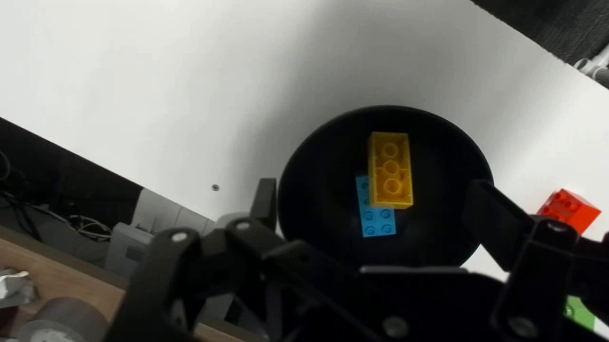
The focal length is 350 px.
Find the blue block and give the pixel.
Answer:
[378, 223]

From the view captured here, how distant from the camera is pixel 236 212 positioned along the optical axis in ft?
1.207

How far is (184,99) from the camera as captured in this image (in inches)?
12.77

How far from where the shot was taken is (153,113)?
0.332 meters

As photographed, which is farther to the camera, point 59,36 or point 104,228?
point 104,228

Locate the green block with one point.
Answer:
(582, 313)

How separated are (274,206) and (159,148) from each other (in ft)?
0.813

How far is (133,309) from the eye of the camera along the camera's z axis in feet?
0.259

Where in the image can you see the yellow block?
(391, 176)

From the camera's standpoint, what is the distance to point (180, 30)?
30.0cm

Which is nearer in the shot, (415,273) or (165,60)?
(415,273)

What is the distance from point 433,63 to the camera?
29.4 cm

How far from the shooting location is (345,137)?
30.6 centimetres

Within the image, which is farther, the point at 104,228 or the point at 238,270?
the point at 104,228

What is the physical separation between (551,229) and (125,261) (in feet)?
3.808

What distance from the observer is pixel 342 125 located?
0.271 m

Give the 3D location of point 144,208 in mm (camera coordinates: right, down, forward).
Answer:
(-503, 113, 1091)

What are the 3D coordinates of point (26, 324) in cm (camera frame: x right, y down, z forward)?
(-41.4, 22.6, 51.8)

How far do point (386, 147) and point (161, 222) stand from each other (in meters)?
0.984

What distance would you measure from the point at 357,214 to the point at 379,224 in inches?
1.08

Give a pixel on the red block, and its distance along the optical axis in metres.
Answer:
[568, 211], 0.311 metres
